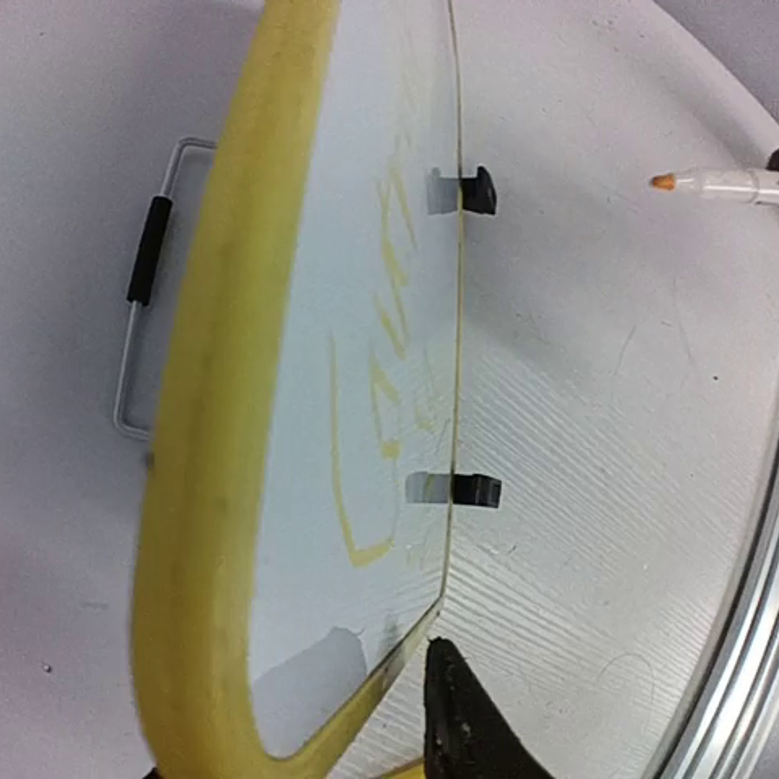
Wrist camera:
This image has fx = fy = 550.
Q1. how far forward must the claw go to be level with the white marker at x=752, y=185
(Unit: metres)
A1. 0.062 metres

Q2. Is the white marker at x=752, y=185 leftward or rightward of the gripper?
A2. Right

